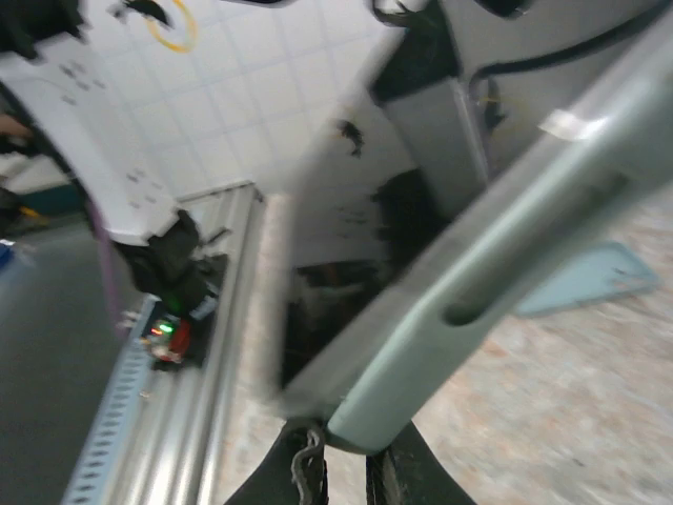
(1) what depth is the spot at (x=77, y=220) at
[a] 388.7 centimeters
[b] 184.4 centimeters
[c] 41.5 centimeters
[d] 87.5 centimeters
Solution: d
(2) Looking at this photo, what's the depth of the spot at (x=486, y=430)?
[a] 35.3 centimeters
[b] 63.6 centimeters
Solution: a
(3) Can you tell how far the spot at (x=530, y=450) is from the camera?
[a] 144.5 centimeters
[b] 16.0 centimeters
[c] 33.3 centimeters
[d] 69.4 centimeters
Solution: c
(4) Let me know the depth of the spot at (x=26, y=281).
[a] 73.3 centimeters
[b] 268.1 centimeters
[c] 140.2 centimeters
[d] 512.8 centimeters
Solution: a
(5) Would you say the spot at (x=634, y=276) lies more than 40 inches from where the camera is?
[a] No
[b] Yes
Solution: a
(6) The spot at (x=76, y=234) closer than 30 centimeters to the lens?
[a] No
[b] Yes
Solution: a
